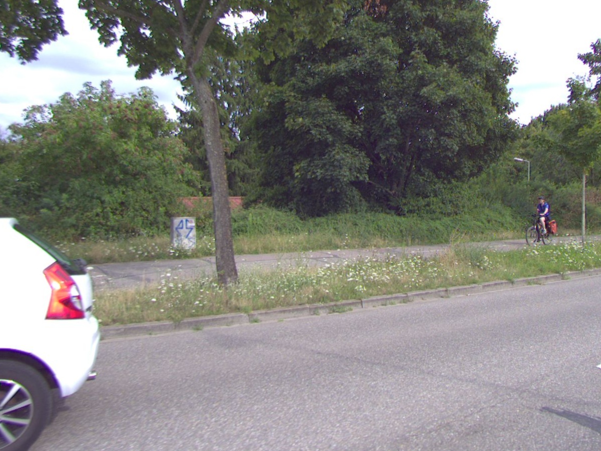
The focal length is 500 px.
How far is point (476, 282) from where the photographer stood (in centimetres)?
968

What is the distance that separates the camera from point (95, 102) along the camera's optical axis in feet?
53.3

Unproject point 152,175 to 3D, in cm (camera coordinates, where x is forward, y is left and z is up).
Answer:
(1523, 442, 147)

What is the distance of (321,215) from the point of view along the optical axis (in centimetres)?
1789

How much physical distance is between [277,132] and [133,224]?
25.9 feet

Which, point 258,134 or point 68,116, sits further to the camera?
point 258,134

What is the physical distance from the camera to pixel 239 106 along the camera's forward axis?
131 feet

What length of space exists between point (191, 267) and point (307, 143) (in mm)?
7849

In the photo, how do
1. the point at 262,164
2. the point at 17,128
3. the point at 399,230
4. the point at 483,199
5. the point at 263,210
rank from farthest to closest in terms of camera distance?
the point at 483,199
the point at 262,164
the point at 399,230
the point at 263,210
the point at 17,128

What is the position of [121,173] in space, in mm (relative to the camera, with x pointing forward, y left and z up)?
(14773, 5153, 1451)

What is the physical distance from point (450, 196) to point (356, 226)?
16.9ft

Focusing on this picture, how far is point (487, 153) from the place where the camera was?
21198 mm

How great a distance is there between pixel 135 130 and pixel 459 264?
1005 cm

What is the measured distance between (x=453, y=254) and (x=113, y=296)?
26.3ft

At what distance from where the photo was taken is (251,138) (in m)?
21.5

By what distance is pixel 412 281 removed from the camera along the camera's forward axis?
936 cm

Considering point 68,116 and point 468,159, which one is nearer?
point 68,116

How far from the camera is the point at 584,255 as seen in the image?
12536mm

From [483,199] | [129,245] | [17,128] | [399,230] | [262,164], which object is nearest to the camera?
[129,245]

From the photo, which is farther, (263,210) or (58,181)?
(263,210)

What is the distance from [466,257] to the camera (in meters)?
11.8

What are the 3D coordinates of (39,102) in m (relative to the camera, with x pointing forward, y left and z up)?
(14.81, 7.50, 3.41)

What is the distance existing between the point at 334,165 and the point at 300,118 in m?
1.94
